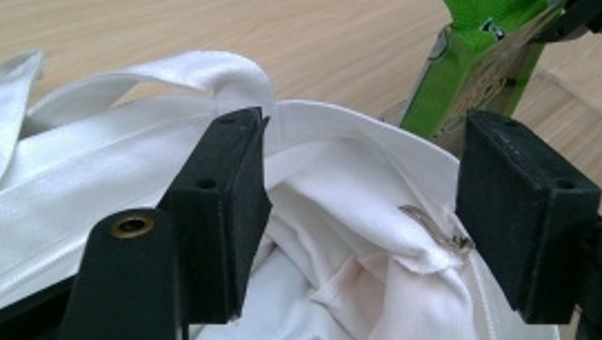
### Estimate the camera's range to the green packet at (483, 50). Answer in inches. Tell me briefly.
In camera coordinates, the green packet at (483, 50) has a depth of 7.4 in.

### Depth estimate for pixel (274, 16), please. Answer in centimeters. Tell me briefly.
The camera sees pixel (274, 16) at a depth of 40.2 cm.

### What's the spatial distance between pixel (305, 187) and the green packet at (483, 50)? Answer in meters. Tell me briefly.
Going straight from pixel (305, 187) to the green packet at (483, 50) covers 0.096 m.

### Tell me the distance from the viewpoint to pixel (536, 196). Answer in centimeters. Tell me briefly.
The depth of pixel (536, 196) is 7.7 cm.

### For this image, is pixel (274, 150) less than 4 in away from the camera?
no

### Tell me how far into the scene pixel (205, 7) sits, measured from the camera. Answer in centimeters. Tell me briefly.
Looking through the camera, pixel (205, 7) is about 39.4 cm away.

